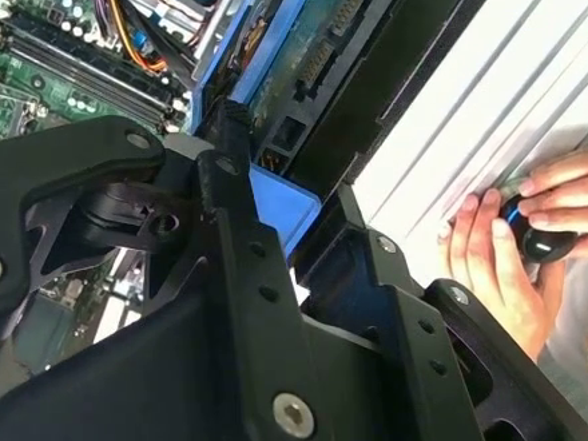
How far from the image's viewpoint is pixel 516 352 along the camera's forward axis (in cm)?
11.1

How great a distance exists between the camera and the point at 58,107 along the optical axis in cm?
40.7

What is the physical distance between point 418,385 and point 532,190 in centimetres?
42.8

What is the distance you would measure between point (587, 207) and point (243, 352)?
0.44 metres

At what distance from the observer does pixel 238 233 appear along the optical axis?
0.09 metres

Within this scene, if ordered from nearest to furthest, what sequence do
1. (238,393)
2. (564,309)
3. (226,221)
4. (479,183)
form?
(238,393) → (226,221) → (479,183) → (564,309)

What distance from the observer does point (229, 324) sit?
0.07 m

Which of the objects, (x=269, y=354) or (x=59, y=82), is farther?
(x=59, y=82)

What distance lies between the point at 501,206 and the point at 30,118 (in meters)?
0.41

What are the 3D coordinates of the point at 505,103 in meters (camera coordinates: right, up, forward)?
(0.177, 0.099, 0.457)

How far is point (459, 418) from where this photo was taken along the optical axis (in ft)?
0.26

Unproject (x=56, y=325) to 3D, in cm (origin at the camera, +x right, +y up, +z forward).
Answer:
(-20.4, -9.1, 44.3)

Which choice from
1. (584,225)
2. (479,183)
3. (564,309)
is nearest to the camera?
(584,225)

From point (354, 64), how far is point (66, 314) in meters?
0.41

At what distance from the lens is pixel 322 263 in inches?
5.36

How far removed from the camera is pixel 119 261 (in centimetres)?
40.0

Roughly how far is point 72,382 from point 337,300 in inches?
2.87

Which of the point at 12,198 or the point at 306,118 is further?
the point at 306,118

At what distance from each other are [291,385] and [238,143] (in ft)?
0.24

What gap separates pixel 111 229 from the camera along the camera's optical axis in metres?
0.11

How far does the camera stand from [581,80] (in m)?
0.45

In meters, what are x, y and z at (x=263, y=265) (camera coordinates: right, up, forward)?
(-0.005, -0.007, 0.088)

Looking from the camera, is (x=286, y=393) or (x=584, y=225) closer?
(x=286, y=393)
